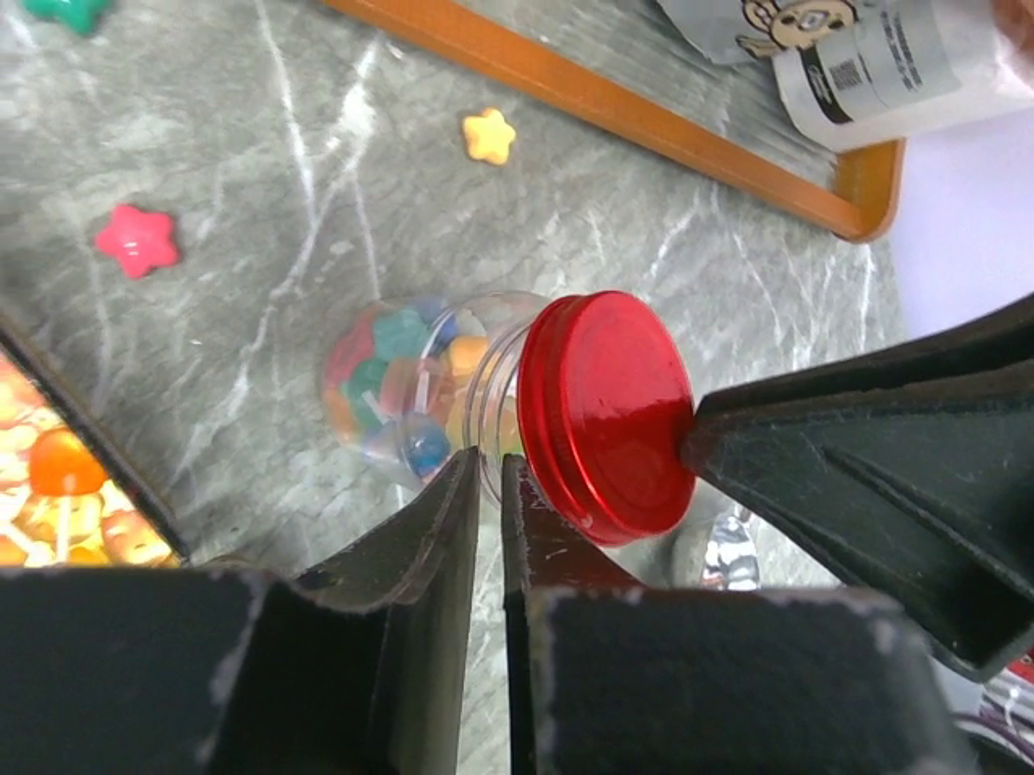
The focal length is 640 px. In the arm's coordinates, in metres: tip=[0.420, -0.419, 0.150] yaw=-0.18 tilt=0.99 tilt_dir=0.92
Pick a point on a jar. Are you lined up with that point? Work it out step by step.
Jar: at (572, 383)
Where the gripper would land if lowered vertically: (321, 422)
Error right in the image ≈ 0.013 m
Error up in the image ≈ 0.020 m
Image right, in the arm's axes = (cos(yaw), sin(yaw)) = (cos(-0.18), sin(-0.18)) = (0.984, -0.179)
Image up, in the arm's axes = (-sin(yaw), cos(yaw)) = (0.179, 0.984)
Move = error right * image right + error up * image up = 0.013 * (0.984, -0.179) + 0.020 * (0.179, 0.984) = (0.016, 0.017) m
New position = tip + move = (0.420, -0.419) + (0.016, 0.017) = (0.436, -0.402) m
Distance to move = sqrt(0.016^2 + 0.017^2) = 0.023 m
Lined up (within 0.02 m)? 0.023 >= 0.02, so no
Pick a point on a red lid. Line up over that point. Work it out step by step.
Red lid: at (605, 399)
Where the gripper would land if lowered vertically: (321, 422)
Error right in the image ≈ 0.024 m
Error up in the image ≈ 0.015 m
Image right, in the arm's axes = (cos(yaw), sin(yaw)) = (cos(-0.18), sin(-0.18)) = (0.984, -0.179)
Image up, in the arm's axes = (-sin(yaw), cos(yaw)) = (0.179, 0.984)
Move = error right * image right + error up * image up = 0.024 * (0.984, -0.179) + 0.015 * (0.179, 0.984) = (0.026, 0.010) m
New position = tip + move = (0.420, -0.419) + (0.026, 0.010) = (0.446, -0.409) m
Distance to move = sqrt(0.026^2 + 0.010^2) = 0.028 m
Already lined up (within 0.02 m)? 0.028 >= 0.02, so no
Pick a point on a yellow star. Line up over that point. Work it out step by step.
Yellow star: at (490, 136)
Where the gripper would land if lowered vertically: (321, 422)
Error right in the image ≈ 0.066 m
Error up in the image ≈ 0.122 m
Image right, in the arm's axes = (cos(yaw), sin(yaw)) = (cos(-0.18), sin(-0.18)) = (0.984, -0.179)
Image up, in the arm's axes = (-sin(yaw), cos(yaw)) = (0.179, 0.984)
Move = error right * image right + error up * image up = 0.066 * (0.984, -0.179) + 0.122 * (0.179, 0.984) = (0.087, 0.108) m
New position = tip + move = (0.420, -0.419) + (0.087, 0.108) = (0.507, -0.311) m
Distance to move = sqrt(0.087^2 + 0.108^2) = 0.139 m
Already lined up (within 0.02 m)? 0.139 >= 0.02, so no
